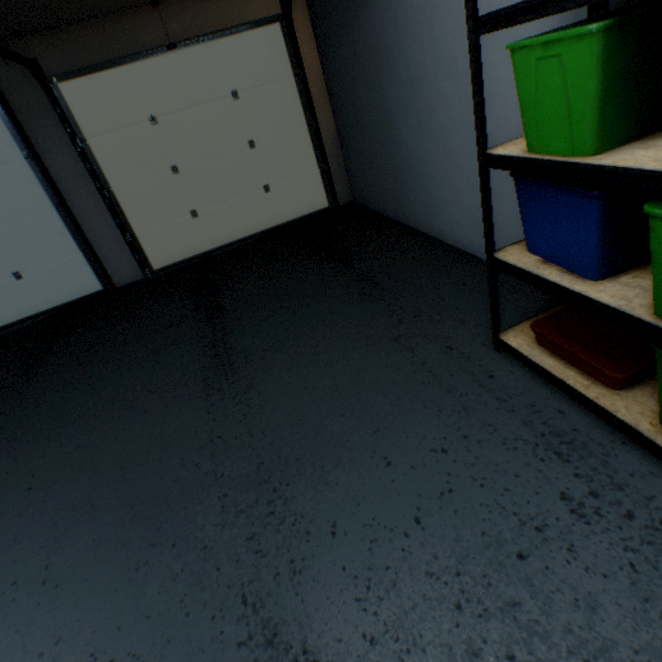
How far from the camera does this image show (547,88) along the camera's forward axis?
1268 millimetres

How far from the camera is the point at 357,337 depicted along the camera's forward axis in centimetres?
263

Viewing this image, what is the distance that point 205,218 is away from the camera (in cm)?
472

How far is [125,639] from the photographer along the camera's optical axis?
1.48 metres

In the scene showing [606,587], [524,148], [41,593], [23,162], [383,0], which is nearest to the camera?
[606,587]

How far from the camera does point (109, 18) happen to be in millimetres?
3655

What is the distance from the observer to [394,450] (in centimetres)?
184

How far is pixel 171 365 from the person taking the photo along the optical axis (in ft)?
9.69

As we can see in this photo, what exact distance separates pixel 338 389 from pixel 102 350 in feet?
7.61

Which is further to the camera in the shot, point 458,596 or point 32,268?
point 32,268

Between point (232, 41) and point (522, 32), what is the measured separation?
3244 mm

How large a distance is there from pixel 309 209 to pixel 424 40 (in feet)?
8.69

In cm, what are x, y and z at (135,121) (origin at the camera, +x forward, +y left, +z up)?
(407, 201, 217)

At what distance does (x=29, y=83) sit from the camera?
3.69 meters

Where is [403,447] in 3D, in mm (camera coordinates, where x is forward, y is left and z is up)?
(1840, -322, -507)

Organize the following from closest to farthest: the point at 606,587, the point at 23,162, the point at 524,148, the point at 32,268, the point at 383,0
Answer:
the point at 606,587, the point at 524,148, the point at 383,0, the point at 23,162, the point at 32,268

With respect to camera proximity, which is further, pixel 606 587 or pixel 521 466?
pixel 521 466

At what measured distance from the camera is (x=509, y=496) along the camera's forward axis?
1537 mm

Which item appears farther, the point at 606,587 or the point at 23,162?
the point at 23,162

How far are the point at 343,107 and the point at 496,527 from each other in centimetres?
423

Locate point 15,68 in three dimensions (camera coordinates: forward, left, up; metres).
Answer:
(3.61, 2.91, 2.44)

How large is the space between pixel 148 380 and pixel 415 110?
2818 millimetres

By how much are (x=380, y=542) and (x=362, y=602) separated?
199 millimetres
